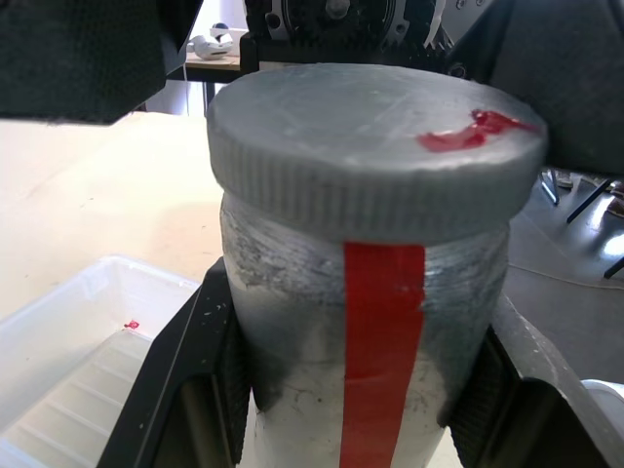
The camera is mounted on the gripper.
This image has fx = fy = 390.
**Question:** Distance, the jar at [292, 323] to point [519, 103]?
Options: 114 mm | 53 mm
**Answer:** 53 mm

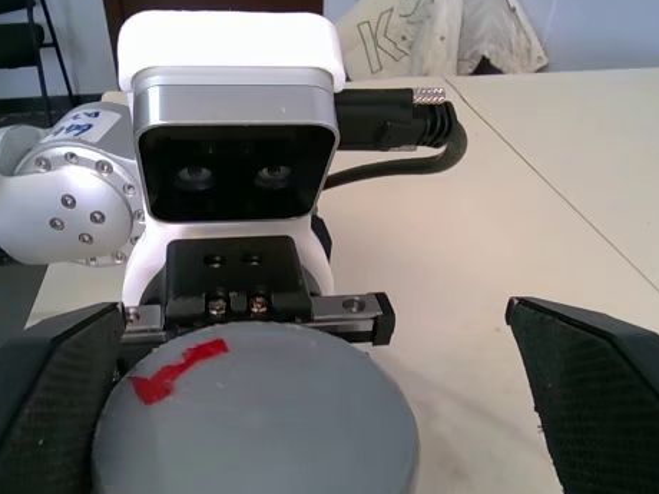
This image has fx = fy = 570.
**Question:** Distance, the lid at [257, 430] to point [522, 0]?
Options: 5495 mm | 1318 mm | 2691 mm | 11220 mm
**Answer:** 1318 mm

